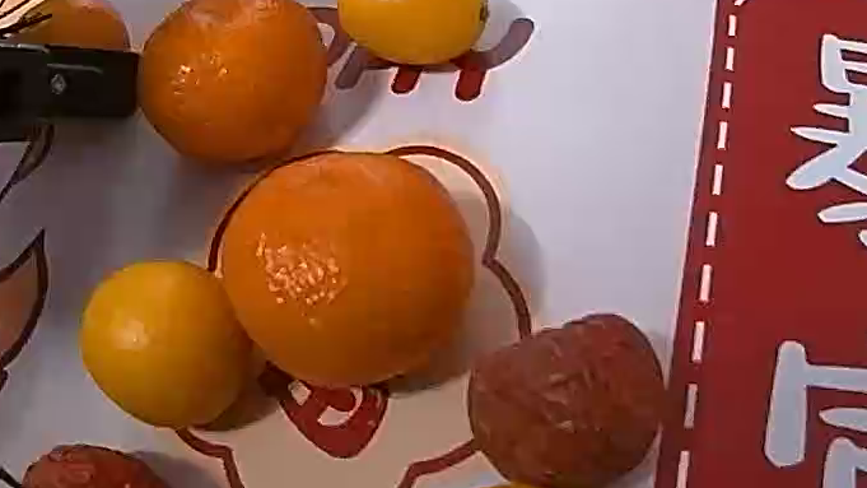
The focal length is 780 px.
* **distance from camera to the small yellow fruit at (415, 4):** 7 inches
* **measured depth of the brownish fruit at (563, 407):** 5 inches
